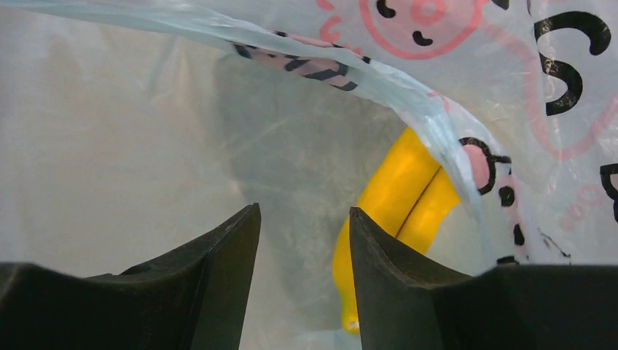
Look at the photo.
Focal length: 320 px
> Determine whether the gripper is lined up with the banana at (x=404, y=174) to a tolerance of 4 cm.
No
> Is the target, the plastic bag at (x=539, y=102), left or right of where the fingers are?
Right
> How far in the gripper's pointing direction does the banana at (x=404, y=174) lie beyond the fingertips in cm?
5.5 cm
